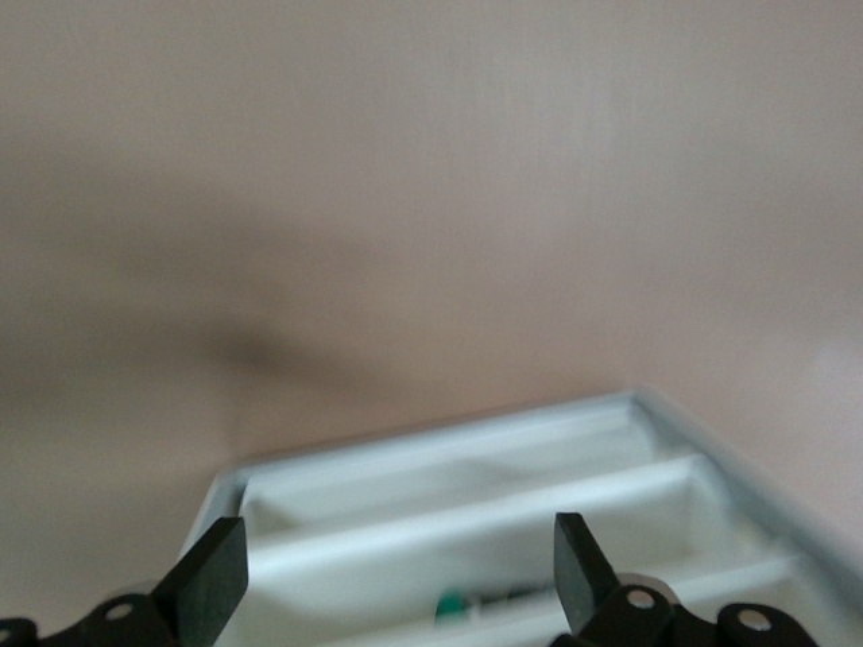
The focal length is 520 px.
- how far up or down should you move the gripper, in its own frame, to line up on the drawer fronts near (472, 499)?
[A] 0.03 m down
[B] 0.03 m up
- A
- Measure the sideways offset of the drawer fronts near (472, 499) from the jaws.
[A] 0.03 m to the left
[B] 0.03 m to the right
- B
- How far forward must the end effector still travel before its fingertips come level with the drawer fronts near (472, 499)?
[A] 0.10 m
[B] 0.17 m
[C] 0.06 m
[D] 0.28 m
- A
